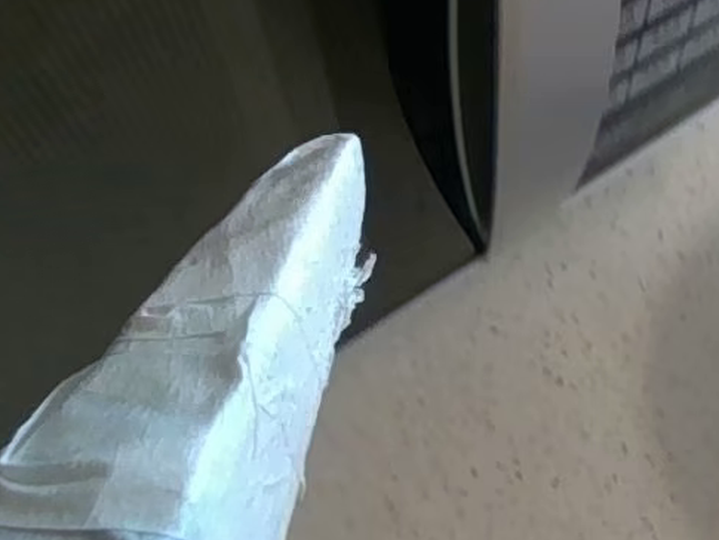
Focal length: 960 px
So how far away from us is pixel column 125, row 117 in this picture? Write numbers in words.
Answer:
eight inches
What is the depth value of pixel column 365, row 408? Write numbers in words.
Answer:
fourteen inches
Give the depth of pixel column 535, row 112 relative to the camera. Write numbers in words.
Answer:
nine inches
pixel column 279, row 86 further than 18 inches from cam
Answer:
no
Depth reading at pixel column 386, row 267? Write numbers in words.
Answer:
thirteen inches
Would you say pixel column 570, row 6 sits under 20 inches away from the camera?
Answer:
yes
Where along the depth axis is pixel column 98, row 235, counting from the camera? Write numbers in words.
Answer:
nine inches
